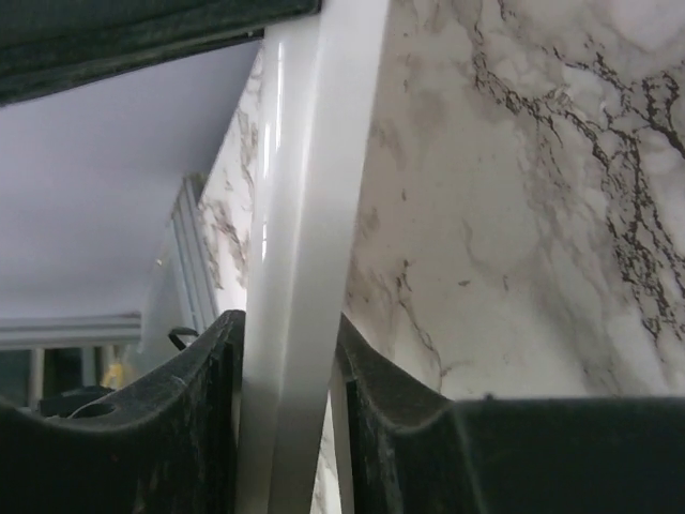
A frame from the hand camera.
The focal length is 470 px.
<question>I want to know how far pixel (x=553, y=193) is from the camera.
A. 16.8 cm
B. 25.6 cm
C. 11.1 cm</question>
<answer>A</answer>
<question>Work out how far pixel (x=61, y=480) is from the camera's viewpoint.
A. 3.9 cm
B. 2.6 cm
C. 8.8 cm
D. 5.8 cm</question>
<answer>A</answer>
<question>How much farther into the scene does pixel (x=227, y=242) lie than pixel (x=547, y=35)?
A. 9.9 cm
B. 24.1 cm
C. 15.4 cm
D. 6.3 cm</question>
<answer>B</answer>
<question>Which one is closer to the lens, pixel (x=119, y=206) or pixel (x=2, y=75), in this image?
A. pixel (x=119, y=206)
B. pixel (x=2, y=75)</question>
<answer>B</answer>
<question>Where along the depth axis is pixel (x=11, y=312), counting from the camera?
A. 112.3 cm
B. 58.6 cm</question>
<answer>B</answer>
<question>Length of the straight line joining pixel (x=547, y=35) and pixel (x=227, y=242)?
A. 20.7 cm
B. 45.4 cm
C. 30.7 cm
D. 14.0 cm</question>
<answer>C</answer>
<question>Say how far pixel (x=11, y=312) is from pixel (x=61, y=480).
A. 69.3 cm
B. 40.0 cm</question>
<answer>A</answer>
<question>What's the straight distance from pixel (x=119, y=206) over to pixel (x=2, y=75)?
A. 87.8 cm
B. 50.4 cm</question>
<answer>B</answer>
